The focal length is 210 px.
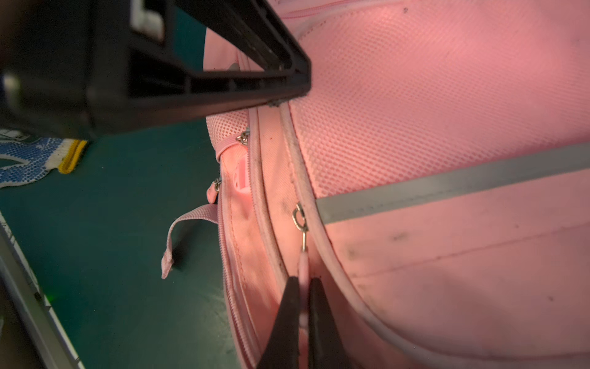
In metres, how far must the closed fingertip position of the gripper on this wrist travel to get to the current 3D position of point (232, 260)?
0.060

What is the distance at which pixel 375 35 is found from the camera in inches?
4.23

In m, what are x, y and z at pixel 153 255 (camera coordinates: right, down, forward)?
(-0.144, 0.072, 0.212)

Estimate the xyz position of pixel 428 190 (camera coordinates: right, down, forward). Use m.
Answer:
(0.055, 0.004, 0.084)

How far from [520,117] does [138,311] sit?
306mm

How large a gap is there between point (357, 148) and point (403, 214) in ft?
0.104

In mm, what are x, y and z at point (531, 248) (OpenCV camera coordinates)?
(92, 24, 80)

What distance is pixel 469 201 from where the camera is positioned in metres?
0.083

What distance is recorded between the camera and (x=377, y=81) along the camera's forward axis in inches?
4.03

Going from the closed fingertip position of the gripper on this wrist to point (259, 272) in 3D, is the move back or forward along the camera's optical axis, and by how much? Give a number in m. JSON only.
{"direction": "forward", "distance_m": 0.033}

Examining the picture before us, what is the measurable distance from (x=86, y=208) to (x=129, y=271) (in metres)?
0.112

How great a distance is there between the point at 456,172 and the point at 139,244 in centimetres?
27.7

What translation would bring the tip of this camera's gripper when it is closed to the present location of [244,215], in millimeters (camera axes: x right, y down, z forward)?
(-38, -29, 43)

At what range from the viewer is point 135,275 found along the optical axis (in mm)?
210

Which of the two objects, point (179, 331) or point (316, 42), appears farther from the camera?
point (179, 331)

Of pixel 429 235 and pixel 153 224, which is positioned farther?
pixel 153 224

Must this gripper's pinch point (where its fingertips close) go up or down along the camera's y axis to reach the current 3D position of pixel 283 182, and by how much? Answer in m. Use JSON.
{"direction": "up", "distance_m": 0.050}

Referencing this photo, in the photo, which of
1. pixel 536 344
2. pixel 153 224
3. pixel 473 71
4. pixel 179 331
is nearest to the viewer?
pixel 536 344

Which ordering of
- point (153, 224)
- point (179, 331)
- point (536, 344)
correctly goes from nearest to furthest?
point (536, 344)
point (179, 331)
point (153, 224)

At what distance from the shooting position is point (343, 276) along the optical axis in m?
0.084

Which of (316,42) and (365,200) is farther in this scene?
(316,42)

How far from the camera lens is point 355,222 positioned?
0.085 metres

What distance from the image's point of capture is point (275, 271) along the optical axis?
0.106 metres

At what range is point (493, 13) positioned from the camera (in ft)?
0.364

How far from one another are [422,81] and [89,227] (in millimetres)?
351

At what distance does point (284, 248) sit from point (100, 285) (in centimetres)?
23.5

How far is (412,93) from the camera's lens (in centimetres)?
9.9
